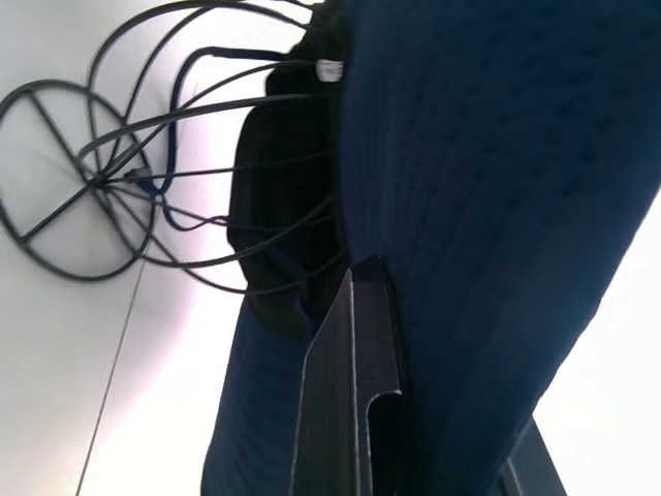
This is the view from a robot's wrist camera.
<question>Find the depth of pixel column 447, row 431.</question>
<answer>About 2.4 inches from the camera.</answer>
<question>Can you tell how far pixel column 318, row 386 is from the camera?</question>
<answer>Around 2.6 inches.</answer>
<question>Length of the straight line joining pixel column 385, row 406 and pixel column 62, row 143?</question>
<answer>My estimate is 10.5 inches.</answer>
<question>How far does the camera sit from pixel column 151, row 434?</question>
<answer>12.3 inches from the camera.</answer>
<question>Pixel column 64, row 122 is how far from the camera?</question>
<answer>I'd estimate 9.8 inches.</answer>
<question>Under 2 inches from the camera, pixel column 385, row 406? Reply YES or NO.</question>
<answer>NO</answer>
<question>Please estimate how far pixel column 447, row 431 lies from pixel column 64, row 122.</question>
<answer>Estimated: 11.0 inches.</answer>
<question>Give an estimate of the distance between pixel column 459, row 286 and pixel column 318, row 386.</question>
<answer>1.1 inches or so.</answer>
